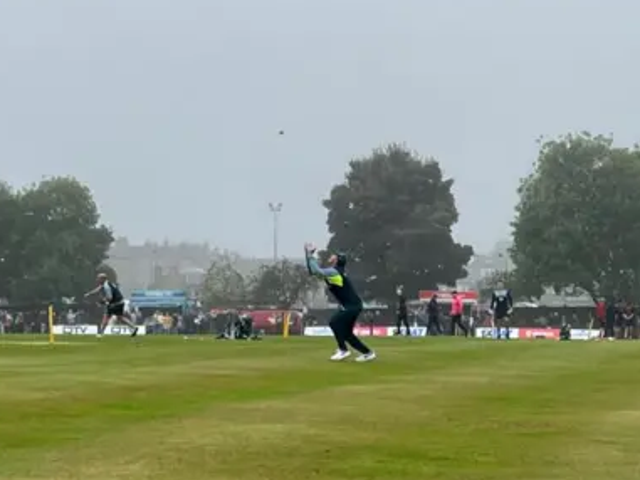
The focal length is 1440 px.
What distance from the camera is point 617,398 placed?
1961 centimetres

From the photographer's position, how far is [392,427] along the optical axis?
585 inches

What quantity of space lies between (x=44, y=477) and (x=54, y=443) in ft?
7.53

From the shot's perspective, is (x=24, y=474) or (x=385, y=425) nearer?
(x=24, y=474)

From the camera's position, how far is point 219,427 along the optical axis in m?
14.5

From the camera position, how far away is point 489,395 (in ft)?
65.7

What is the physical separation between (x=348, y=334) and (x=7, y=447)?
56.4ft

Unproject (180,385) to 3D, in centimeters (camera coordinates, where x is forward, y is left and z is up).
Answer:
(2127, 204, -213)

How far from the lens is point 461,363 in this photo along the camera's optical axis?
30358 mm

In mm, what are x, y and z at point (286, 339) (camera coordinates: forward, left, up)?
(47941, 1111, -3318)

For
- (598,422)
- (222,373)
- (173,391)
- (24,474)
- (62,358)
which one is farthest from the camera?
(62,358)

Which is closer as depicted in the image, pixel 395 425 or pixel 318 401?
pixel 395 425

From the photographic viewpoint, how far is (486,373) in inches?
1027

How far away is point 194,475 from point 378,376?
13.5 m

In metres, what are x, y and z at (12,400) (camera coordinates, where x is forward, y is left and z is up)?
(17.89, 3.77, -1.97)

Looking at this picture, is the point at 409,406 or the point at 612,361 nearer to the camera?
the point at 409,406

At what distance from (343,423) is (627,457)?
3.61 m

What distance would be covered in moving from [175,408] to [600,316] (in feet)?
202

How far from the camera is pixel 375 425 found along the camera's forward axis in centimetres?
1499

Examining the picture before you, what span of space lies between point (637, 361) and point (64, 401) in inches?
714

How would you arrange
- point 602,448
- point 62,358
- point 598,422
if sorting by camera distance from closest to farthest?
1. point 602,448
2. point 598,422
3. point 62,358

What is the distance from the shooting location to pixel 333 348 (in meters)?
37.9

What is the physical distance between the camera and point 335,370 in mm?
26317
